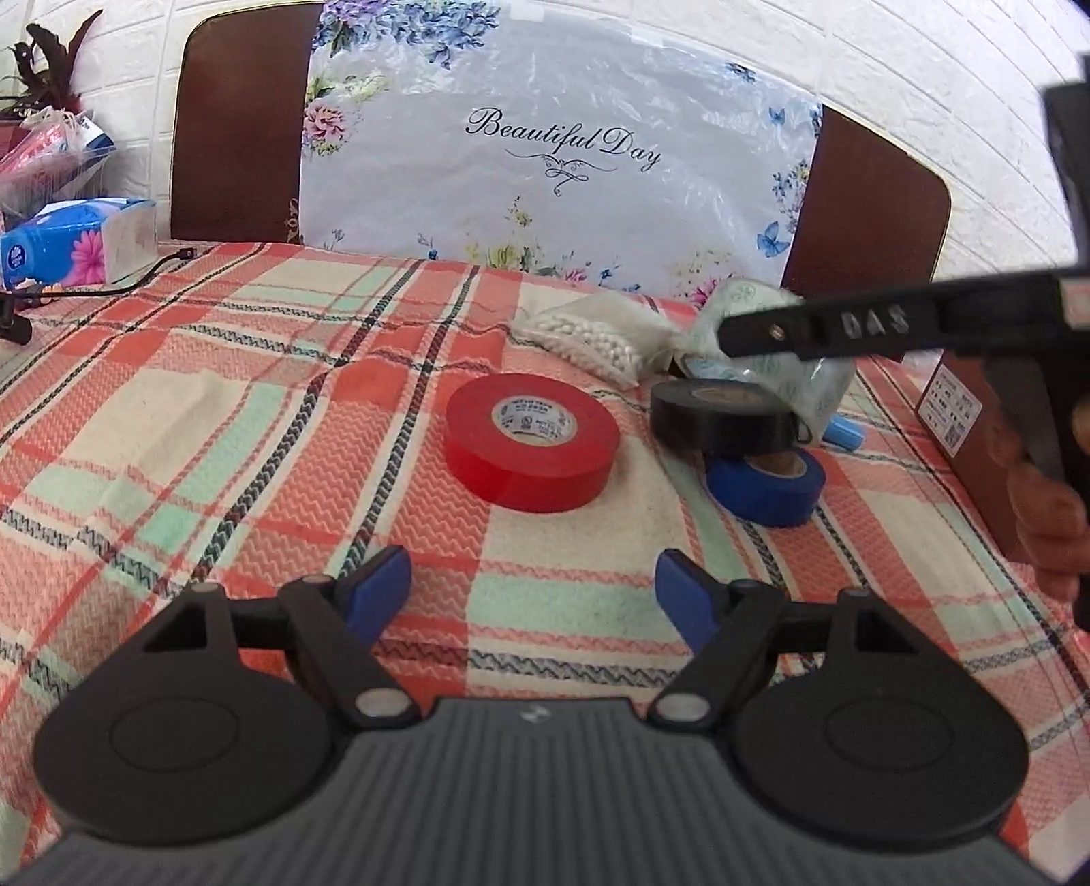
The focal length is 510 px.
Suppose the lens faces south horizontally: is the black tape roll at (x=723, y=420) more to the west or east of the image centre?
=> west
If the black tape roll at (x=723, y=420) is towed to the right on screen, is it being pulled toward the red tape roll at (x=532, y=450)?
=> no
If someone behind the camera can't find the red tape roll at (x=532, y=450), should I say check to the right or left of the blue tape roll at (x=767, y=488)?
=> left
